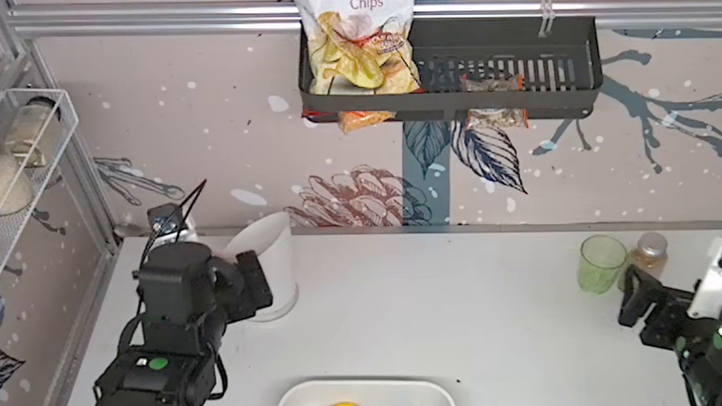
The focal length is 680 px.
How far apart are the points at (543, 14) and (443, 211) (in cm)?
42.0
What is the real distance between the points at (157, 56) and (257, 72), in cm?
14.9
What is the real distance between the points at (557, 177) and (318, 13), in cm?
55.7
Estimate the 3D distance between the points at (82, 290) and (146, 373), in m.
0.705
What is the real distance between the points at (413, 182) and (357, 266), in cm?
19.2
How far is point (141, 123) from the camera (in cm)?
112.7
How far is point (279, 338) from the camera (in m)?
1.088
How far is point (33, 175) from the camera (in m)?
0.838
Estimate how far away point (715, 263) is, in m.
0.720
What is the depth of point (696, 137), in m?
1.176
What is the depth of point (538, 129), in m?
1.159
